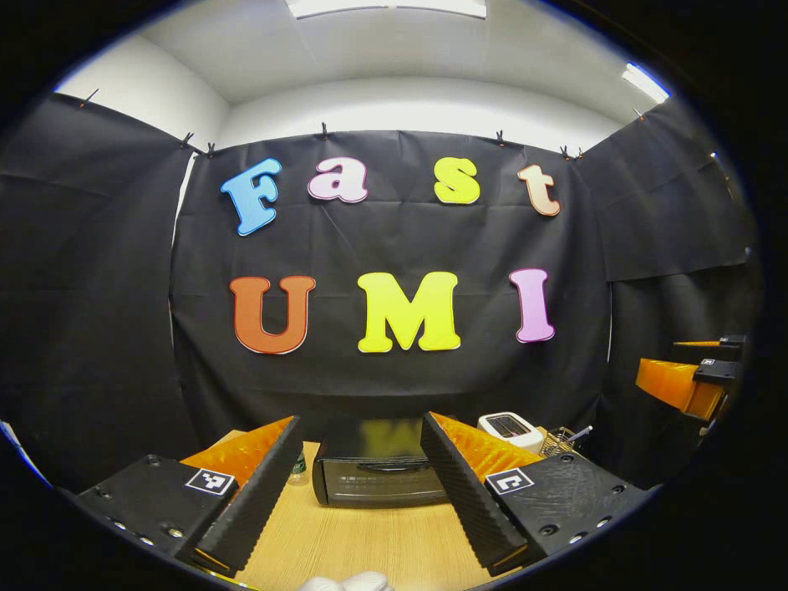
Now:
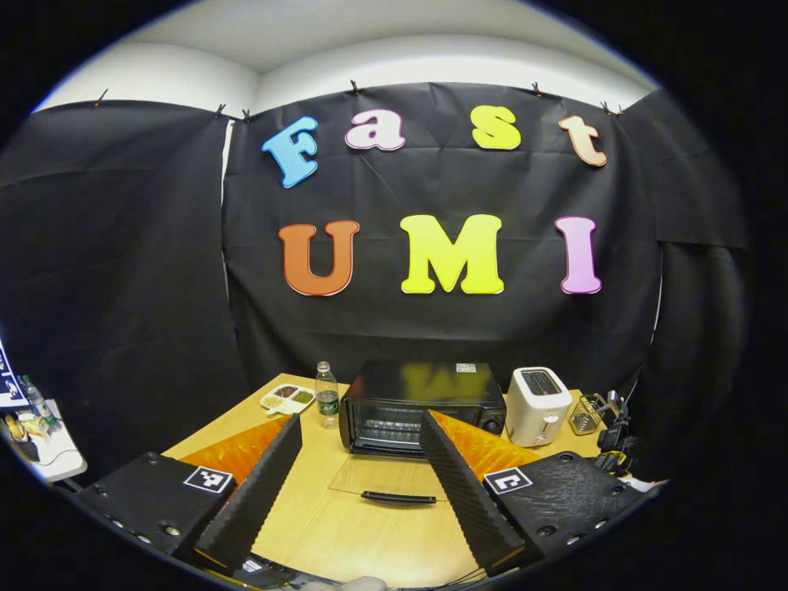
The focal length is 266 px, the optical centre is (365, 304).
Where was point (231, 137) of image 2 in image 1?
[191, 172]
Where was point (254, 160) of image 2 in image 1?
[211, 200]
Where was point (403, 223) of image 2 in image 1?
[360, 281]
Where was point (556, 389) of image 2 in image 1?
[524, 429]
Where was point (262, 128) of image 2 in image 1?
[225, 166]
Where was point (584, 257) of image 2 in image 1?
[537, 306]
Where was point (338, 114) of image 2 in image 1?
[303, 158]
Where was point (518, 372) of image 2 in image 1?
[483, 419]
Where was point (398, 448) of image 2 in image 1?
[374, 500]
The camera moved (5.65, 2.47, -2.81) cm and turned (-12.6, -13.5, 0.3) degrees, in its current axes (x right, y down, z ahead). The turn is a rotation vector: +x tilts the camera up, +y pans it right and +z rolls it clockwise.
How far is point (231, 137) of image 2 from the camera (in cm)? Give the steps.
Same point in image 1: (191, 172)
Lens distortion: too large to triangulate
Depth ≈ 90.1 cm
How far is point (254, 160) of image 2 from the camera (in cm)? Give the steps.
Same point in image 1: (211, 200)
Lens distortion: too large to triangulate
Depth ≈ 92.5 cm
